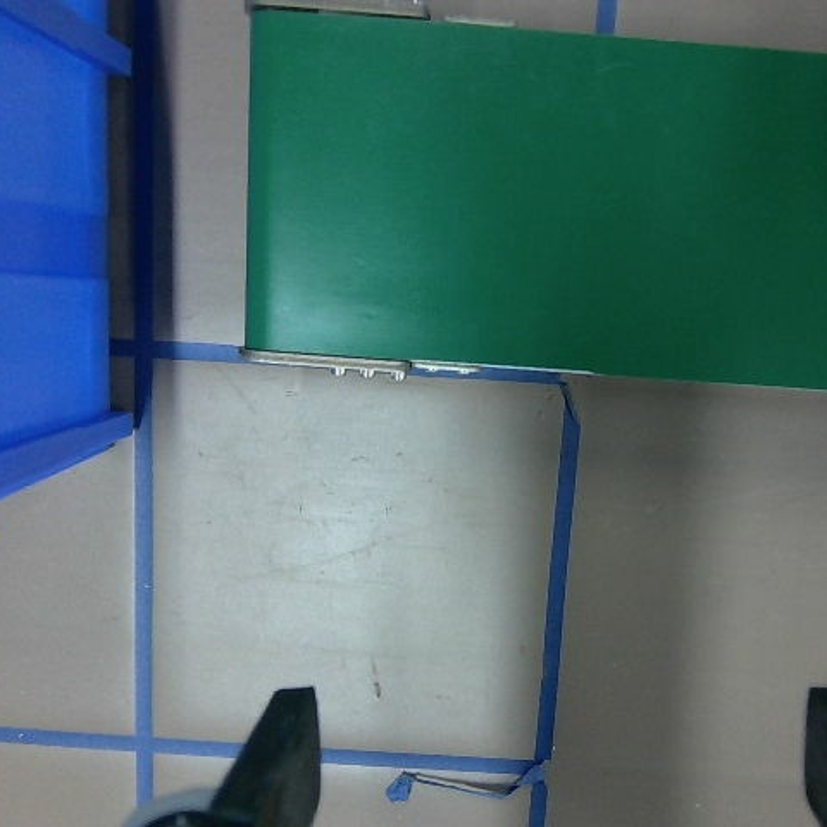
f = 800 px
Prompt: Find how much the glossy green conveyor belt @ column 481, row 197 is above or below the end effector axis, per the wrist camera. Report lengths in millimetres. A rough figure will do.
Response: up: 134 mm

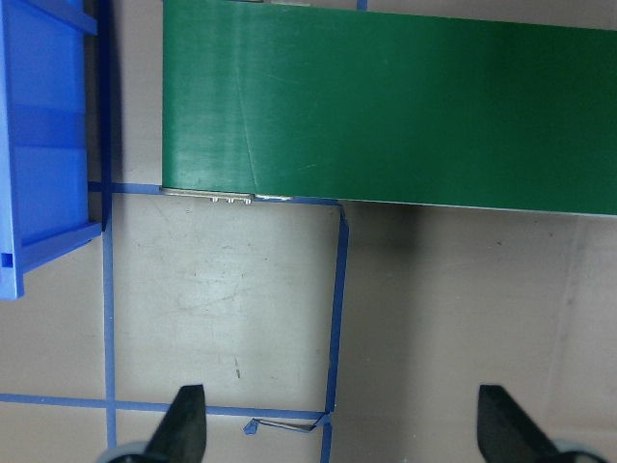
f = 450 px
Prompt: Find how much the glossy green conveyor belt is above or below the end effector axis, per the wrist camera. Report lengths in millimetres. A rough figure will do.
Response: up: 142 mm

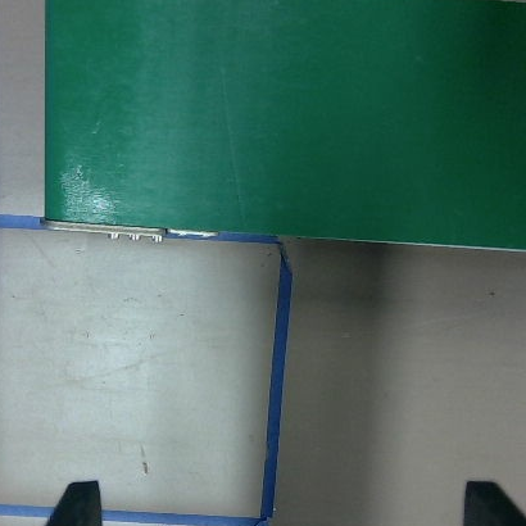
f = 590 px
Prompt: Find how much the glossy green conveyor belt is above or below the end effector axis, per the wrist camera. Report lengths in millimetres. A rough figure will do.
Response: up: 142 mm

